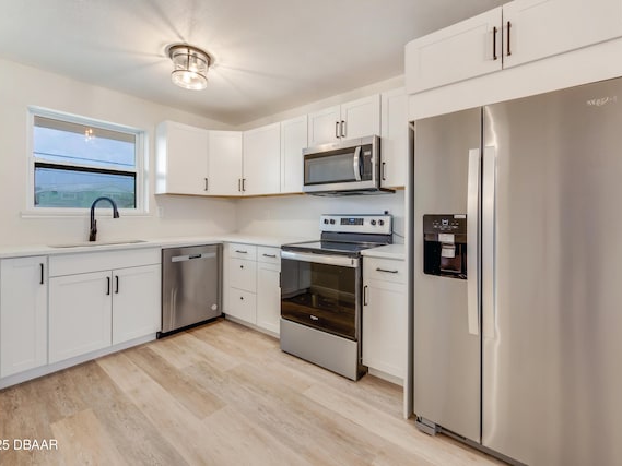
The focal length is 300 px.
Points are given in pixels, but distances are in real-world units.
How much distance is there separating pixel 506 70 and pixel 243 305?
2.81 meters

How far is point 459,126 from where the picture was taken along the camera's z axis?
57.7 inches

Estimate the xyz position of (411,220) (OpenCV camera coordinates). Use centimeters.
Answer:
(57, -7, 166)

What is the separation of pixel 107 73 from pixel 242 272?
7.05 feet

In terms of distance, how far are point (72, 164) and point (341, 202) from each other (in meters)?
2.64

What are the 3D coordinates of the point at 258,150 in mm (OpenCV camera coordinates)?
(-582, -929, 3364)

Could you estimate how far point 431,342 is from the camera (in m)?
1.59

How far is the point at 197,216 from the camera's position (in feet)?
12.4

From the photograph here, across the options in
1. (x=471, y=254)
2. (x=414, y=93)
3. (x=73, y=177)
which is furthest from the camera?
(x=73, y=177)

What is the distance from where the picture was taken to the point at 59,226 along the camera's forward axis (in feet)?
9.10

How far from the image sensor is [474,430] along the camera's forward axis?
1460mm

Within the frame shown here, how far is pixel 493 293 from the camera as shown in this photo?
1.37 m

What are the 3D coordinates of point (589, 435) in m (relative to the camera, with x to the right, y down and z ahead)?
(1.13, 0.82, 1.18)

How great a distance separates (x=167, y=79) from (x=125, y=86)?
52 cm

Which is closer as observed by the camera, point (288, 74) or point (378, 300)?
point (378, 300)

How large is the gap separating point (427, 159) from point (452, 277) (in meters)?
0.63

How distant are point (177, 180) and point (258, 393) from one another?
2.31 m

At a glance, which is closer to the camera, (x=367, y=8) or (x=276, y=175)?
(x=367, y=8)

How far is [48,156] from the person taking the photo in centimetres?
280

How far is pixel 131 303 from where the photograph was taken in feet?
8.77

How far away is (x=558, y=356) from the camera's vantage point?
4.04 ft

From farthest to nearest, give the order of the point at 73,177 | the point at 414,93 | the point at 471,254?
the point at 73,177, the point at 414,93, the point at 471,254

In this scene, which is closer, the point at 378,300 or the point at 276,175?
the point at 378,300
